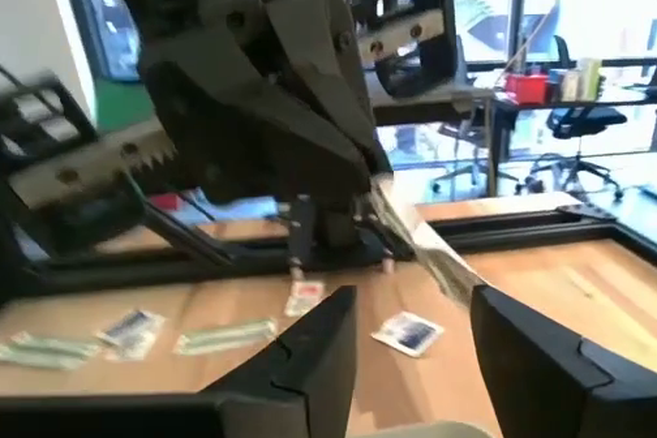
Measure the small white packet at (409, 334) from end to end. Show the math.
Actual span ≈ 5.0 cm
Edges: (385, 323), (432, 344)
Apparent span = sqrt((432 - 385)^2 + (344 - 323)^2) = 51 px
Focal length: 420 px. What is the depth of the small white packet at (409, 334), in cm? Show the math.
Depth = focal length * actual span / apparent span = 420 * 5.0 / 51 = 41.2 cm
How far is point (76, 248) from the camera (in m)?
0.154
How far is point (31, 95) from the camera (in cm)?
12.8
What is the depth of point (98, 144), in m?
0.143
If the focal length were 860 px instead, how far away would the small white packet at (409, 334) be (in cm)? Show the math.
Depth = focal length * actual span / apparent span = 860 * 5.0 / 51 = 84.3 cm
